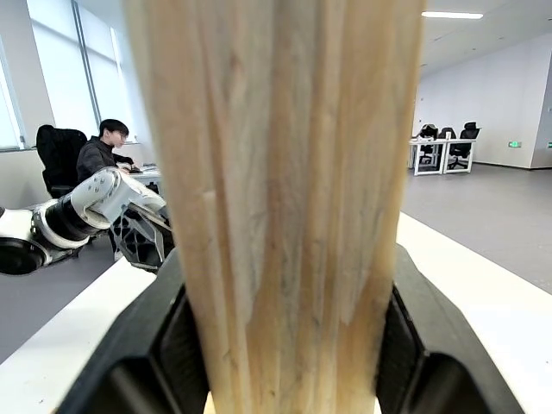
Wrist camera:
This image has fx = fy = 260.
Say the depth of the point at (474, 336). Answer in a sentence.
The distance from the camera to the point at (474, 336) comes out to 0.054 m.
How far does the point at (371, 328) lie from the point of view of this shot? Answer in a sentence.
From the lens, the point at (371, 328) is about 0.061 m away.
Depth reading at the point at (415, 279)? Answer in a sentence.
The distance from the camera to the point at (415, 279) comes out to 0.061 m.
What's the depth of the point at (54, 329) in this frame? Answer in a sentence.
The point at (54, 329) appears at a camera distance of 0.336 m.
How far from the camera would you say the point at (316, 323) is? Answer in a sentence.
As far as I can tell, the point at (316, 323) is 0.061 m from the camera.
